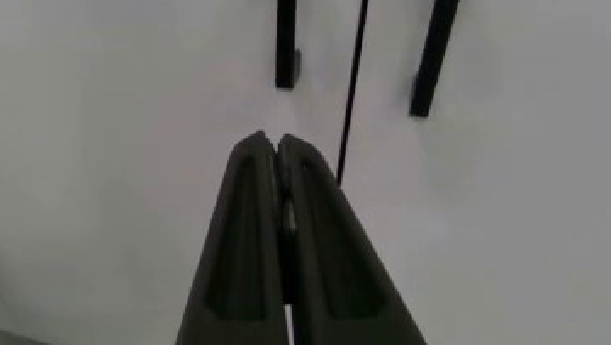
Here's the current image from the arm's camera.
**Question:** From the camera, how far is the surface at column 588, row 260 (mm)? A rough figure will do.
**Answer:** 390

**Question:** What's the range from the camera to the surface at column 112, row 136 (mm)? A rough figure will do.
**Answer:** 424

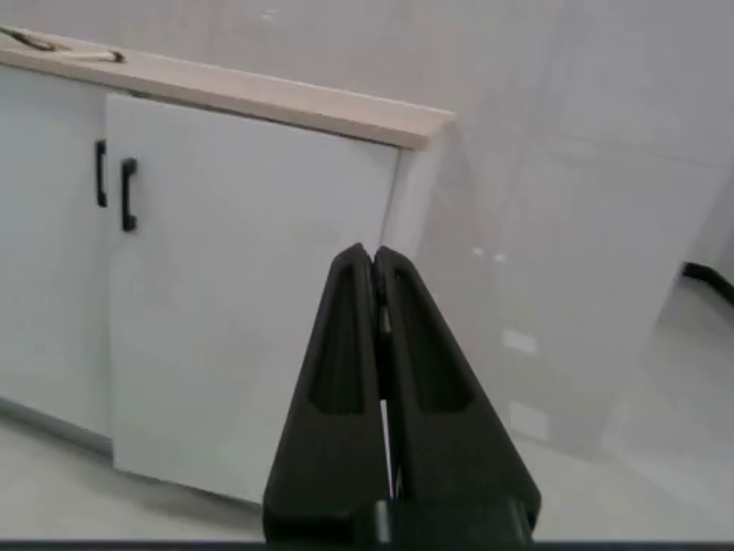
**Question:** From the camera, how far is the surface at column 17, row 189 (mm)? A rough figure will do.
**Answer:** 836

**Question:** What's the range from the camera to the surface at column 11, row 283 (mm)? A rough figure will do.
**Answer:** 918

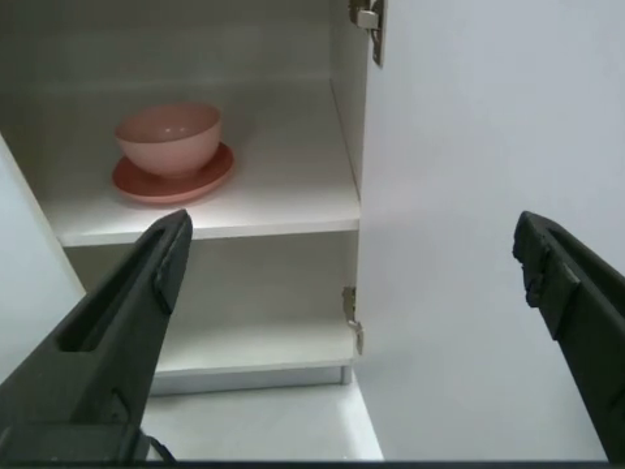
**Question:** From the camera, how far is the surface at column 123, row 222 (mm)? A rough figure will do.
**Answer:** 531

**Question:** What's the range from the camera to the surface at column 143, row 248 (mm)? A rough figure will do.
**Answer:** 105

